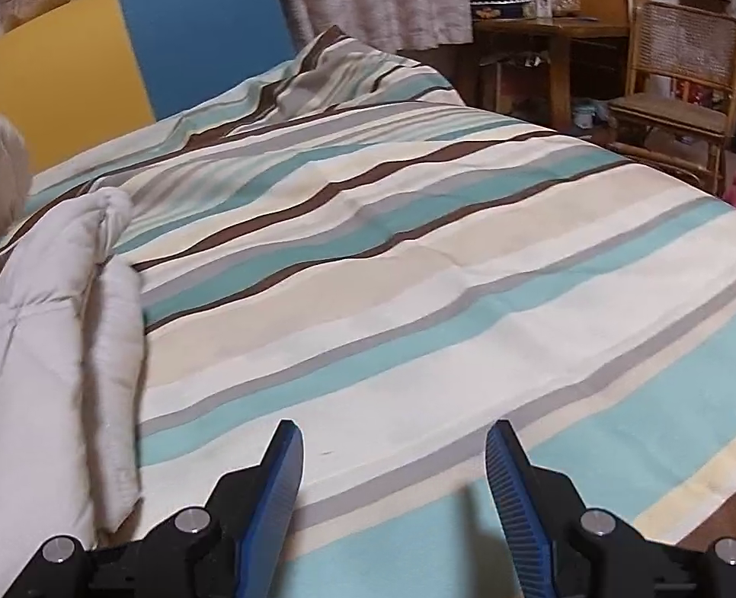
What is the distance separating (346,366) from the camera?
0.202 metres

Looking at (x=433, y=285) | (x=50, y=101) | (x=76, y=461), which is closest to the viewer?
(x=76, y=461)

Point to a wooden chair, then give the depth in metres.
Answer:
[681, 75], 1.185 metres

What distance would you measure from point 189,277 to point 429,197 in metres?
0.168

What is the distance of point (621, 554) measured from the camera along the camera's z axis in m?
0.063

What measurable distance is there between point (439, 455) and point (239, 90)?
1.013 meters

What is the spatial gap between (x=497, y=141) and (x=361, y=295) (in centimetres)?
22.7

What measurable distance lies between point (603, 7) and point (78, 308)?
1.919m

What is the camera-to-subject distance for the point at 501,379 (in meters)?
0.181

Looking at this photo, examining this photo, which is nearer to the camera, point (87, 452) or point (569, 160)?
point (87, 452)

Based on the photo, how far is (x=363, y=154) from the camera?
0.374 m

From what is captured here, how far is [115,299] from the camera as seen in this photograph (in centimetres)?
22.6

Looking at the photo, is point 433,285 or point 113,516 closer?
point 113,516

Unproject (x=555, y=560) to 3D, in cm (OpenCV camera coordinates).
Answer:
(3.2, 4.4, 6.6)

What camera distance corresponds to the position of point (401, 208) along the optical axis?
0.309 metres

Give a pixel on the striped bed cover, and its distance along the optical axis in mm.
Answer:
(468,281), 236 mm

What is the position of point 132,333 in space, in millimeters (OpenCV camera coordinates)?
(-120, 16, 219)

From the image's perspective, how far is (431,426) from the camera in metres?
0.168

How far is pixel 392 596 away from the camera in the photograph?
0.388ft
